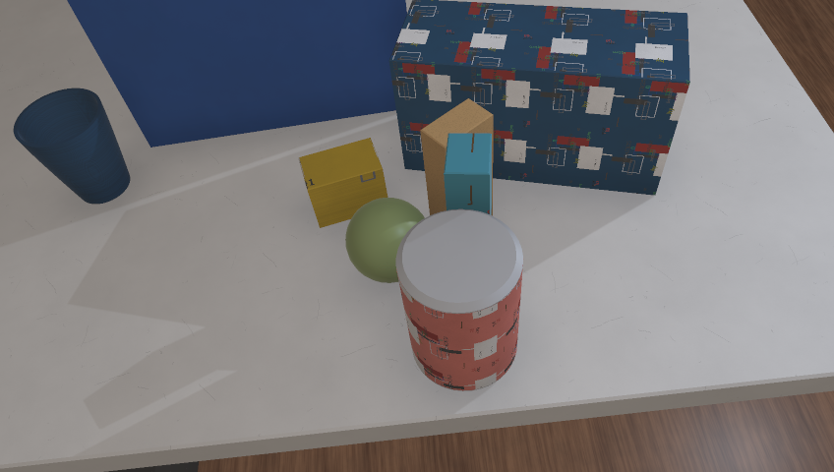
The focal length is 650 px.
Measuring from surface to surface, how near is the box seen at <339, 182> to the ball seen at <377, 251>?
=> 0.025 m
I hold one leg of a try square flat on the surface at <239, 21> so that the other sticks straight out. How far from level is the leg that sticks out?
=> 0 degrees
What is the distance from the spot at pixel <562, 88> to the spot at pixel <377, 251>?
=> 0.175 m
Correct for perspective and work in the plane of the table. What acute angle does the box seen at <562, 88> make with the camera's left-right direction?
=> 13 degrees
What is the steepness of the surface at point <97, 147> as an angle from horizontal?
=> 82 degrees
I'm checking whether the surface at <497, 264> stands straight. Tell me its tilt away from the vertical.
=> 90 degrees
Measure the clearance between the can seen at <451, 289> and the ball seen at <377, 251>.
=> 0.021 m
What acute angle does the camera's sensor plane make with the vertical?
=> 52 degrees
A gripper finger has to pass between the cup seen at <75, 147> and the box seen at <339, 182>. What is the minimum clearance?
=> 0.163 m
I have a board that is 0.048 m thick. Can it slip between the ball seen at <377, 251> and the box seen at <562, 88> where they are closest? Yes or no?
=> yes
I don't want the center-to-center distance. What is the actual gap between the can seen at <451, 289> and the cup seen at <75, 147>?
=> 0.292 m
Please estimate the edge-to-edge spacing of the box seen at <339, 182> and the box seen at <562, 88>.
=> 0.024 m
